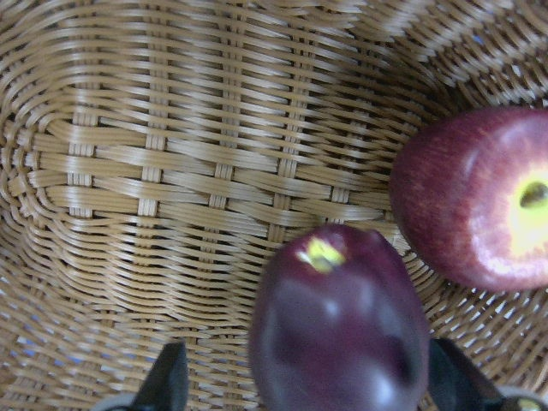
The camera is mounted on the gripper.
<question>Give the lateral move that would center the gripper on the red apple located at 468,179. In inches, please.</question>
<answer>2.3 inches right</answer>
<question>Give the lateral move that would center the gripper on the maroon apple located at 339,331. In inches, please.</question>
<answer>0.5 inches right</answer>
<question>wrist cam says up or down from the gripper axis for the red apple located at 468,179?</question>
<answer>up</answer>
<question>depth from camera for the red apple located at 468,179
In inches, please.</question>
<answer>~5.8 inches</answer>
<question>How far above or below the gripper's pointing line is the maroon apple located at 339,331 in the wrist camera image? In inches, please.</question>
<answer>0.4 inches up</answer>
